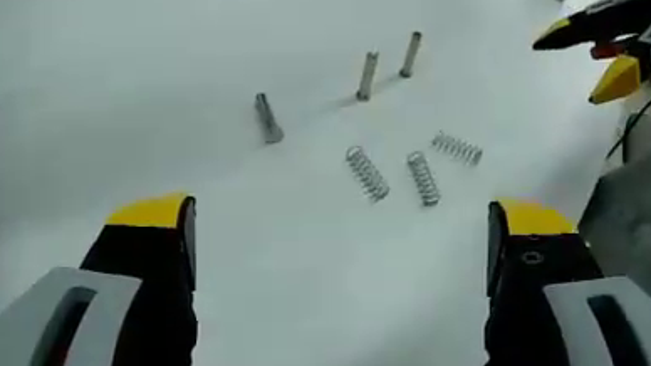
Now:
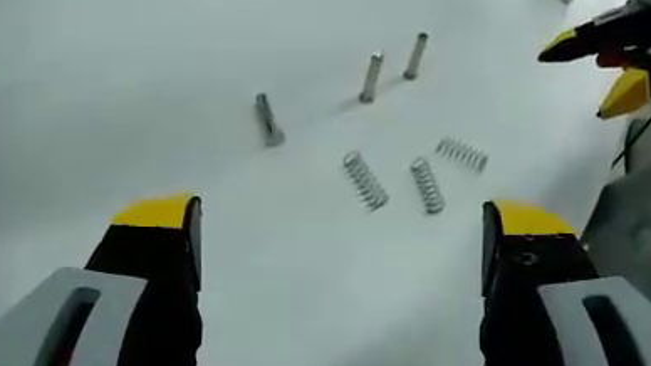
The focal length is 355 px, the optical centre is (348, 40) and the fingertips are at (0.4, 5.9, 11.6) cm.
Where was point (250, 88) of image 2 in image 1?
[249, 89]
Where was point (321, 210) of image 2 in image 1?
[322, 203]
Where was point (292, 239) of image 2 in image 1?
[294, 231]
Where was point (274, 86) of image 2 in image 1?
[272, 87]
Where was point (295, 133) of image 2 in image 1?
[293, 130]
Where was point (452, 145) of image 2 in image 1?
[447, 139]
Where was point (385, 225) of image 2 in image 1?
[384, 220]
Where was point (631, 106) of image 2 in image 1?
[623, 92]
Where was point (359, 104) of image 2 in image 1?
[356, 102]
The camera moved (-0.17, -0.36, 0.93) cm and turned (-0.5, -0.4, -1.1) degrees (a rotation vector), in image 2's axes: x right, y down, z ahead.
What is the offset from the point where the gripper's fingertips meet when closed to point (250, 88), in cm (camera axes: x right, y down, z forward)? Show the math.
In image 1: (249, 89)
Lens distortion: small
Without the rotation = (249, 89) rotated by (0.5, 0.4, 1.1) degrees = (251, 84)
Disparity in y = 84 − 88 = -4 px, too small to triangulate
Estimated depth ≈ 35.8 cm
Right of the camera ≈ -10.2 cm
Down from the camera ≈ 5.0 cm
From the fingertips = (right, down, depth) − fingertips = (-10.2, 5.0, 35.8) − (0.4, 5.9, 11.6) = (-10.6, -0.9, 24.2) cm
Between the fingers? no
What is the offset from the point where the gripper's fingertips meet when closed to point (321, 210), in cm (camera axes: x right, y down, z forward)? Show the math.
In image 1: (322, 203)
Lens distortion: significant, but it mostly cancels in the depth
Without the rotation = (322, 203) rotated by (0.5, 0.4, 1.1) degrees = (322, 199)
Disparity in y = 199 − 210 = -11 px
Pixels from centre = 199 − 40 = 159 px
Depth = (focal length × move down − pixels from centre × move ahead) / disparity = (355 × (-0.36) − 159 × 0.93) / (-11) = (-127.8 − 147.87) / (-11) = -275.67 / (-11) = 25.1 cm
Right of the camera ≈ -2.1 cm
Down from the camera ≈ 13.1 cm
From the fingertips = (right, down, depth) − fingertips = (-2.1, 13.1, 25.1) − (0.4, 5.9, 11.6) = (-2.5, 7.2, 13.5) cm
Between the fingers? no
